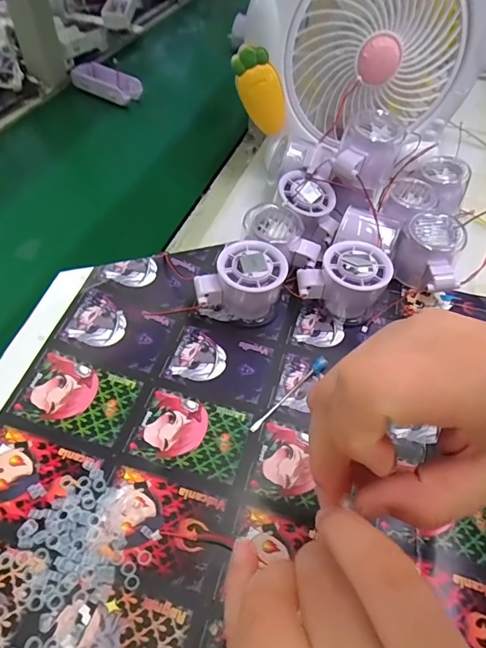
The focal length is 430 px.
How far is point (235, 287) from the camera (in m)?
0.36
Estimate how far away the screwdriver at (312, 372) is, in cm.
34.8
